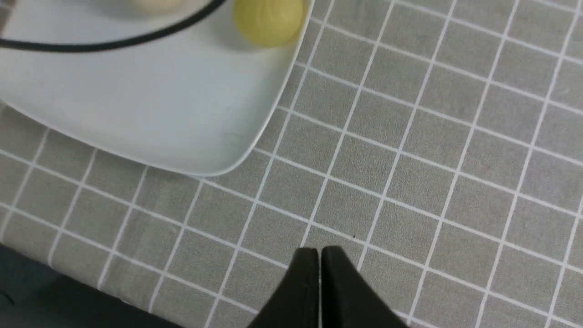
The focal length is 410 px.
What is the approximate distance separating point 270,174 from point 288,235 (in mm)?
52

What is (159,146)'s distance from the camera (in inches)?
13.39

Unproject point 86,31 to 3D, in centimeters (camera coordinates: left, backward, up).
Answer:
(18.3, -35.6, 12.1)

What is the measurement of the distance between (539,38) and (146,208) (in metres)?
0.35

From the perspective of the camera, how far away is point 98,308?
0.38 metres

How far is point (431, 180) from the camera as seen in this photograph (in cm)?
33.2

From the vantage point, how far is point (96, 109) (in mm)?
346

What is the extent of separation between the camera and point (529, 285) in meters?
0.32

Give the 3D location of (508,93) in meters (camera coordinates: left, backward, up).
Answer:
(-0.171, -0.340, 0.064)

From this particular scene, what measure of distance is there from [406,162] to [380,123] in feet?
0.13

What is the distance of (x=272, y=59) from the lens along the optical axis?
1.134 feet

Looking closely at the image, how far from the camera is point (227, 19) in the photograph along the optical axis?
1.159 feet

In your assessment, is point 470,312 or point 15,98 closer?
point 470,312

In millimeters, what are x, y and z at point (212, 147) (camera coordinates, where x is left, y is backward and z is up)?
(72, -339, 20)

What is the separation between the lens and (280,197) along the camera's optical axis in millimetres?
335

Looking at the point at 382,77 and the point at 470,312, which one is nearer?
the point at 470,312

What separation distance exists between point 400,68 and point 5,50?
338 millimetres

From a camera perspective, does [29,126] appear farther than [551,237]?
Yes

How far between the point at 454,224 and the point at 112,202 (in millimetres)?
276

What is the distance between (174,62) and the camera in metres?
0.35

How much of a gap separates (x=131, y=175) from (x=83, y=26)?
137 millimetres
